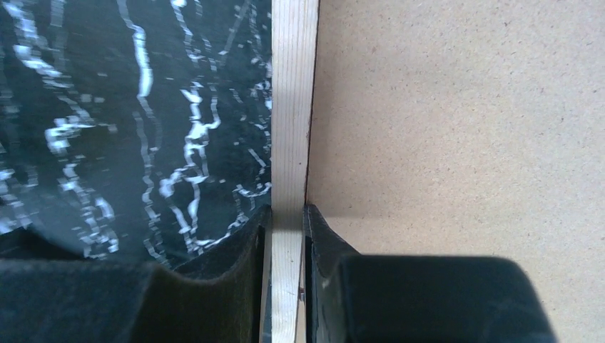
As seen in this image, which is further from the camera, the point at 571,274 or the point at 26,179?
the point at 26,179

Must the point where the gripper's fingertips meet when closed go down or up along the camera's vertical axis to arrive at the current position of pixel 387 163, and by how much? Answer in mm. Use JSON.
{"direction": "up", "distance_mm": 24}

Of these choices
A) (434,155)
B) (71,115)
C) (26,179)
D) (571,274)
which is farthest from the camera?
(26,179)

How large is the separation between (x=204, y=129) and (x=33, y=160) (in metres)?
0.197

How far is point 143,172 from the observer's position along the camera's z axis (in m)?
0.267

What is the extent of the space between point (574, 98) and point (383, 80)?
0.092 m

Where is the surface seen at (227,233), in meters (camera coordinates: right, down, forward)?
(-0.069, 0.054, 0.283)

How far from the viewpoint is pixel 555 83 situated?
14.6 cm

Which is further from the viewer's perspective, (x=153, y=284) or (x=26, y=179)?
(x=26, y=179)

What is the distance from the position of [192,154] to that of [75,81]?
102 millimetres

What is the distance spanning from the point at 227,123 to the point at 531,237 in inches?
8.12

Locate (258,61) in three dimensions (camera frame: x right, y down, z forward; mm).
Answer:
(-28, -70, 192)

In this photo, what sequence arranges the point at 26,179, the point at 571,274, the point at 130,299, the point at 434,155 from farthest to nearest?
the point at 26,179
the point at 571,274
the point at 434,155
the point at 130,299

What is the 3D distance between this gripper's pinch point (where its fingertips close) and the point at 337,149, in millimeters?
44

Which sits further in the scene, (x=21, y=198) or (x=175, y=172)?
(x=21, y=198)

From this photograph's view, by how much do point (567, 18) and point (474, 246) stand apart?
4.88 inches

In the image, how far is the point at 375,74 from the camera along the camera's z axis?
0.496 ft

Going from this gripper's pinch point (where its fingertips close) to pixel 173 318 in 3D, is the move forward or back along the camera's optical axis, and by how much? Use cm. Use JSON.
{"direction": "back", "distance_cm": 11.1}

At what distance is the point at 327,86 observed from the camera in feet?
0.503

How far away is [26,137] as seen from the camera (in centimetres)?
27.7

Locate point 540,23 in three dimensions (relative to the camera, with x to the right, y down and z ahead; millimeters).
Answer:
(106, -68, 137)

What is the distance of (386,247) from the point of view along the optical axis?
0.191 m

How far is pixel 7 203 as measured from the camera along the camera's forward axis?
1.123ft

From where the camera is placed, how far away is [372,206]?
0.179 metres

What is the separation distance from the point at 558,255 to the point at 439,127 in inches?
4.45

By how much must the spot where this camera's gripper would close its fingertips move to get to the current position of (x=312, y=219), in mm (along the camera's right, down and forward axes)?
(11, 0, -31)

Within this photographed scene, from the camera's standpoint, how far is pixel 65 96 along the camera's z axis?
0.241 meters
